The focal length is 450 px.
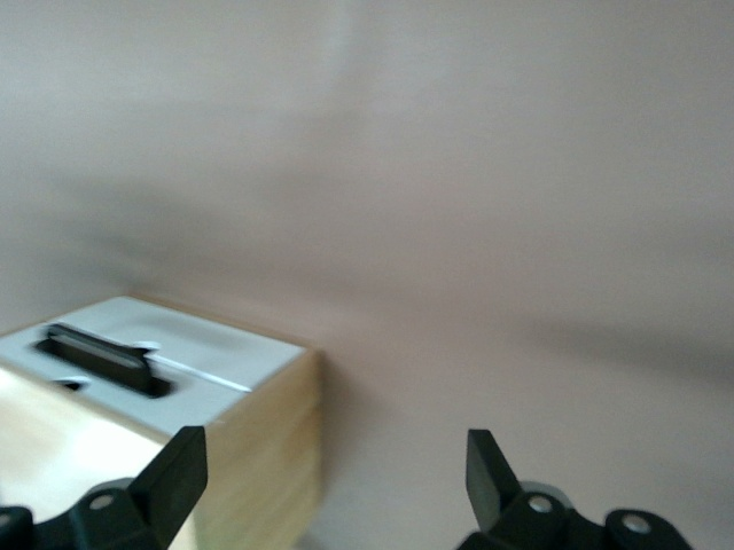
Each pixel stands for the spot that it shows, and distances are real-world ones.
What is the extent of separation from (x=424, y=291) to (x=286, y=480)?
271mm

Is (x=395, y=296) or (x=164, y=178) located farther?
(x=164, y=178)

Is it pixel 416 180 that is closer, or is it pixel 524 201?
pixel 524 201

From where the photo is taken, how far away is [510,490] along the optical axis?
0.370ft

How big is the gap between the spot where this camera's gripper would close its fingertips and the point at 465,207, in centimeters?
28.1

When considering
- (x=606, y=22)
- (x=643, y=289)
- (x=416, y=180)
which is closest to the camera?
(x=606, y=22)

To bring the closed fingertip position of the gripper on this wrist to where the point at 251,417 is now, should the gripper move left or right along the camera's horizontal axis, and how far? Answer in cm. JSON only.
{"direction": "left", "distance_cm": 10.2}

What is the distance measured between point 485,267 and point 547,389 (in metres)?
0.129

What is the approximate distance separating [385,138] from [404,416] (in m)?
0.298

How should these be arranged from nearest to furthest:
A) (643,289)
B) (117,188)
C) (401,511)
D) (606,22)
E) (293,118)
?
1. (606,22)
2. (643,289)
3. (293,118)
4. (401,511)
5. (117,188)

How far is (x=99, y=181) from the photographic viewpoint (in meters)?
0.613

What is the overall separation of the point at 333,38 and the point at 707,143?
314mm

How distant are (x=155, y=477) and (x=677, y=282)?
37.5cm

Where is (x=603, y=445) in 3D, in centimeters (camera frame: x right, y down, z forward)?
(21.5, 15.5, 40.4)

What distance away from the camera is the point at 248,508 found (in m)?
0.443

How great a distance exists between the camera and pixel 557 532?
0.095m

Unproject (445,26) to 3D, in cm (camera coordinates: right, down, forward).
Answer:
(6.2, -20.5, 36.2)

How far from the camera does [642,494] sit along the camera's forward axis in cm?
40.1

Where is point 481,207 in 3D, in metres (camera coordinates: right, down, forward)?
(0.098, -0.061, 0.392)

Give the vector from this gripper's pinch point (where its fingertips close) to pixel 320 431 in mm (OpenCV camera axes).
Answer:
(-51, 135, 393)

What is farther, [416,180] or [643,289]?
[416,180]

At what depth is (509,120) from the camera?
0.361 m

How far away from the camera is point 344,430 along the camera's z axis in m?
0.540

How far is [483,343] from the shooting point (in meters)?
0.427

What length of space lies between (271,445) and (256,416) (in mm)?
51

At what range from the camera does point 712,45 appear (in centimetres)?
29.4

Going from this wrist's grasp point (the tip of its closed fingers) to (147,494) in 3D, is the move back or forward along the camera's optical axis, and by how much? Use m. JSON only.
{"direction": "back", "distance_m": 0.051}
